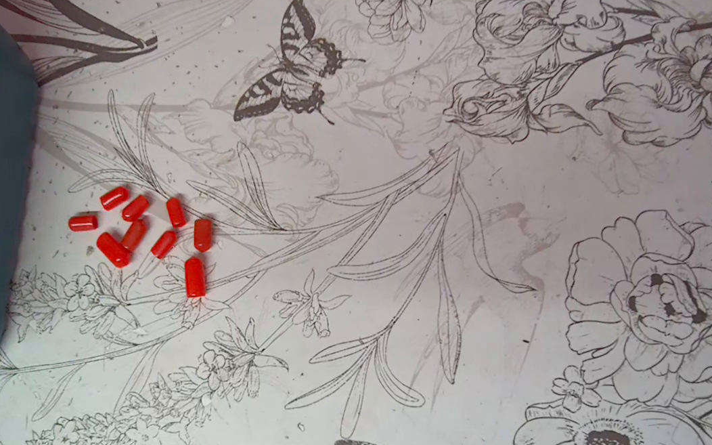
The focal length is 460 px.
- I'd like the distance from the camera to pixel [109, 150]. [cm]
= 29.7
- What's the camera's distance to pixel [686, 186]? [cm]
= 30.7
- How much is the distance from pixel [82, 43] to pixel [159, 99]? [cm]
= 7.2
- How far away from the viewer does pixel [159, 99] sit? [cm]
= 30.8
